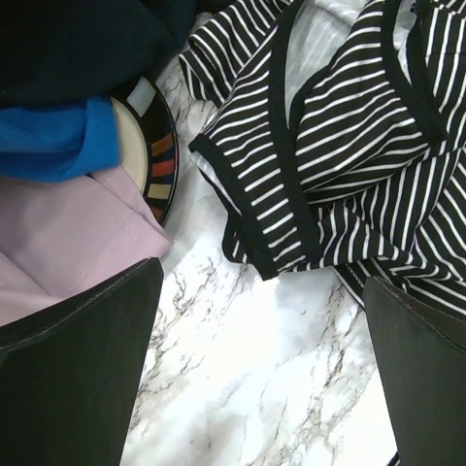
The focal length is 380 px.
Suppose the image is mirrored so that its top and bottom trade places. Is the blue cloth at [62, 143] then on the right or left side?

left

To move the blue cloth at [62, 143] off the picture by the shortest route, should it be slid left or right?

left

